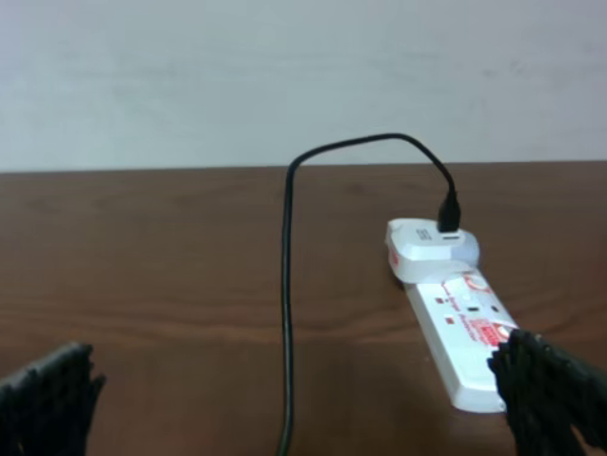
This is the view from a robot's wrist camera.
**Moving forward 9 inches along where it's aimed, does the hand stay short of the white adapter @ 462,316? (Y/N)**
N

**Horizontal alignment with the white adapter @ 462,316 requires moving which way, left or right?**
right

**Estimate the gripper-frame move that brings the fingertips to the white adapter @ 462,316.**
5.2 inches right; 4.5 inches down; 7.0 inches forward

